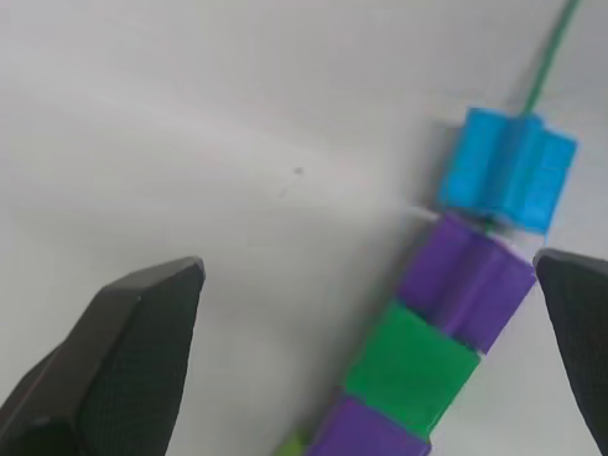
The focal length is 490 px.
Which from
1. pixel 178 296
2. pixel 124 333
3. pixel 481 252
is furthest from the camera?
pixel 481 252

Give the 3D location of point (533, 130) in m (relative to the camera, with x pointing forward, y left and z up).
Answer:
(0.124, -0.060, 0.025)

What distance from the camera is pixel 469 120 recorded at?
0.440 ft

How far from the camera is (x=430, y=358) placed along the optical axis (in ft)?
0.417

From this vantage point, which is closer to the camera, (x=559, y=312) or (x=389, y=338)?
(x=559, y=312)

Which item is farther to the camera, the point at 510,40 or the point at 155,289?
the point at 510,40

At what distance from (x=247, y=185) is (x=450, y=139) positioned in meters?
0.069

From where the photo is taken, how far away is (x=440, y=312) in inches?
5.13

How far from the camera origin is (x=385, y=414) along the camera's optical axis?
0.129m

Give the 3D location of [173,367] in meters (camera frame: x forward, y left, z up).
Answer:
(0.085, 0.022, -0.024)

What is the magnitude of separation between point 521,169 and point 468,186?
1.5 cm

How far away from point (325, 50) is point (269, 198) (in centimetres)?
5.3

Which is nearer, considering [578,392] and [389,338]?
[578,392]

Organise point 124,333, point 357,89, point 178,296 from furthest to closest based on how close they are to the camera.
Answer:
point 357,89
point 178,296
point 124,333

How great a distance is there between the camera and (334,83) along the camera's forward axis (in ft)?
0.537

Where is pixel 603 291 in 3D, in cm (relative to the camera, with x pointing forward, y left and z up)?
(7.6, -4.8, -1.0)

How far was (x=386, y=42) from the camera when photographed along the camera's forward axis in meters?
0.160

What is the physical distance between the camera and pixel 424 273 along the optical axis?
13.6 cm

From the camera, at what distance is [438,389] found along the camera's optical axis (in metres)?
0.126

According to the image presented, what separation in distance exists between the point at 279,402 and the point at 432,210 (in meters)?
0.081

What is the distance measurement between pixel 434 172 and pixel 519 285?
0.161 ft

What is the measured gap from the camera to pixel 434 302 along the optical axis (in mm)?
133

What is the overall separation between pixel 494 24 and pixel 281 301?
0.114 meters
